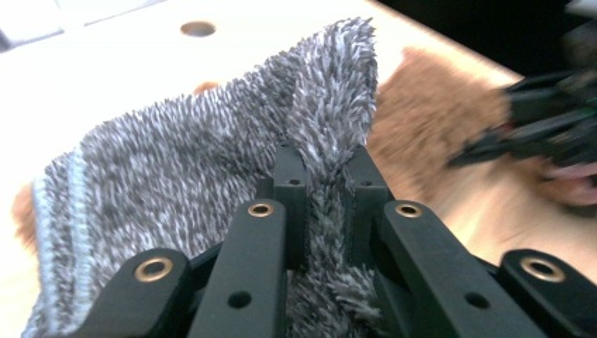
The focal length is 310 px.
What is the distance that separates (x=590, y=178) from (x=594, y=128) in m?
0.06

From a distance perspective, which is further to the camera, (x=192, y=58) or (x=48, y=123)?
(x=192, y=58)

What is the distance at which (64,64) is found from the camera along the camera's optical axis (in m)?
0.34

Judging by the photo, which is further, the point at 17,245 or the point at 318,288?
the point at 17,245

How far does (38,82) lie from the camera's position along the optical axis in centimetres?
32.2

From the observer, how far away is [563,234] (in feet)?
0.84

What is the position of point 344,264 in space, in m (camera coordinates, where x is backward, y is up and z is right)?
(-0.088, -0.028, 0.014)

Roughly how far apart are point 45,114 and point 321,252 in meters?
0.34

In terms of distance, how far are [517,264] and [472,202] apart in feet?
0.77

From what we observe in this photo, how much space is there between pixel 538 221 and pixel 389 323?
268mm

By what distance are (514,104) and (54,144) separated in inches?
15.06

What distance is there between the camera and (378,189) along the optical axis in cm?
8.5

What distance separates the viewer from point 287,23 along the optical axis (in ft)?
1.39

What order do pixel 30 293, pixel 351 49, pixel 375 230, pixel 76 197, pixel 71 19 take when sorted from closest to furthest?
pixel 375 230 → pixel 351 49 → pixel 76 197 → pixel 30 293 → pixel 71 19

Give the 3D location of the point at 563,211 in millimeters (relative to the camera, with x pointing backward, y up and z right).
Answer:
(-268, -39, 237)

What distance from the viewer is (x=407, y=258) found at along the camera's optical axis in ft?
0.20

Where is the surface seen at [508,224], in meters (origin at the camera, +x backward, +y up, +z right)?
(-0.257, -0.048, 0.180)

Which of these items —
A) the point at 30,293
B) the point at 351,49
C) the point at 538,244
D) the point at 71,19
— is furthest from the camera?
the point at 71,19

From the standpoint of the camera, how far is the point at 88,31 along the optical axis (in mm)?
383

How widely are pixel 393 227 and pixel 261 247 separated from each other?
0.03 m

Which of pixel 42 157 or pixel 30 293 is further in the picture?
pixel 42 157

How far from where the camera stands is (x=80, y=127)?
0.951 feet

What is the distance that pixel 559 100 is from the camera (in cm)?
20.2
